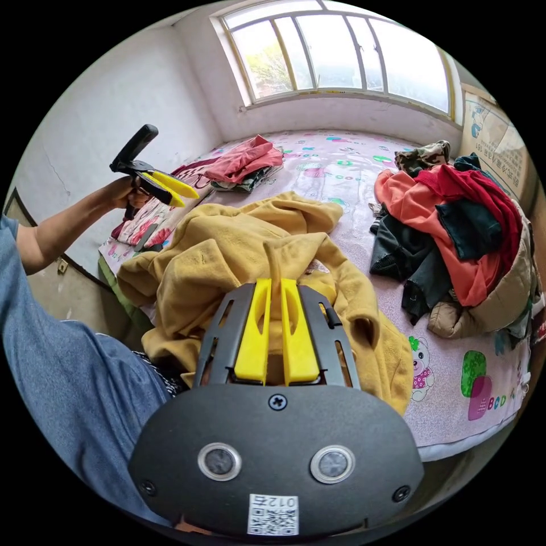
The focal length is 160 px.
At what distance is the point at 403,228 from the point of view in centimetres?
37.5

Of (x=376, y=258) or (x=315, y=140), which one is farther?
(x=315, y=140)

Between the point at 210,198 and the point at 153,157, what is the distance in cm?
143.2

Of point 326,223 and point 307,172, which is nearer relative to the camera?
point 326,223

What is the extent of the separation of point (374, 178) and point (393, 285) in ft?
2.056

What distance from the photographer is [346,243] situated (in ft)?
1.467

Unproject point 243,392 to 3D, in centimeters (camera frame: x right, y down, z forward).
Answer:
(-1.1, 4.0, 4.7)

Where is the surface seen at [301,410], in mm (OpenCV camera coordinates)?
(9, 45, 42)

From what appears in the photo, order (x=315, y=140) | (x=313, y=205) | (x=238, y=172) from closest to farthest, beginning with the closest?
(x=313, y=205)
(x=238, y=172)
(x=315, y=140)

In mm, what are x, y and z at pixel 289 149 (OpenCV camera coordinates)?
(125, -1044, 1054)

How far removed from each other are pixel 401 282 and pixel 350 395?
1.396 ft

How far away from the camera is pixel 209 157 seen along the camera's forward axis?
1.598 meters

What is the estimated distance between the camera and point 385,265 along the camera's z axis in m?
0.355

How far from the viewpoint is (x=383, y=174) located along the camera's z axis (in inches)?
22.06

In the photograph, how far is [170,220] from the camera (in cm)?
72.9

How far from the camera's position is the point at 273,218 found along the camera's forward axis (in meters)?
0.424

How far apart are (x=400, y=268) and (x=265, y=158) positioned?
76.4 centimetres

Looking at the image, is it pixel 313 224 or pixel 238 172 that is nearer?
pixel 313 224

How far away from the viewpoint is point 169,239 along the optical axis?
0.690 meters

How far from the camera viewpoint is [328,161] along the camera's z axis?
79.2 cm

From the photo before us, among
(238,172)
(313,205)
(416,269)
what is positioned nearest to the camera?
(416,269)

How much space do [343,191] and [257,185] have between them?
16.87 inches

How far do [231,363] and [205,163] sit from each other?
1.863 m
